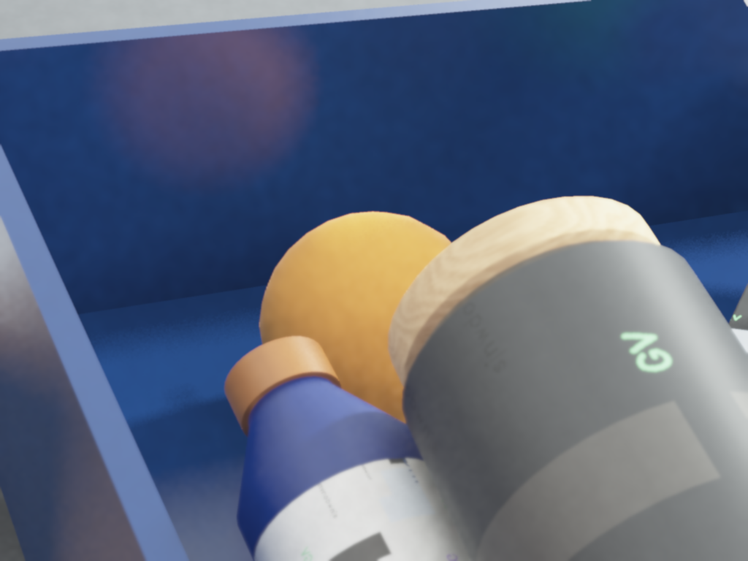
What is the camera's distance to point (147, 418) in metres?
0.56

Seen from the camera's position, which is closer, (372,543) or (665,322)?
(665,322)

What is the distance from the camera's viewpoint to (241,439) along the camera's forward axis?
55.1 centimetres

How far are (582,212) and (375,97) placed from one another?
248 mm

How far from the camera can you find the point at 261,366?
41.6cm

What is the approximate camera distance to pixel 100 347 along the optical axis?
1.924 ft

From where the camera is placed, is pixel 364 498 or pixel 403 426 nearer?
pixel 364 498

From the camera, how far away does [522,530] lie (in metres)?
0.33

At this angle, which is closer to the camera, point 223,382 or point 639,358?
point 639,358

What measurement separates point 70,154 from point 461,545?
0.832 ft

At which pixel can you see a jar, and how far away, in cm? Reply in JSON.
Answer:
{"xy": [575, 391], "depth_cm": 33.0}

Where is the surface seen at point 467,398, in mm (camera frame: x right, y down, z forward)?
(21, 27, 346)

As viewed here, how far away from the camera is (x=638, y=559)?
307 mm

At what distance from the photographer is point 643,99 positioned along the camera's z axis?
2.167 ft

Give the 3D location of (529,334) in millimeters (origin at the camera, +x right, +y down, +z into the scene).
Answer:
(35, 12, 341)

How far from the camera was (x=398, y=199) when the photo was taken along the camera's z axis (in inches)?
25.04

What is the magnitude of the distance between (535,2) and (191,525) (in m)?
0.25

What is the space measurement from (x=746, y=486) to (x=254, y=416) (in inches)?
5.83
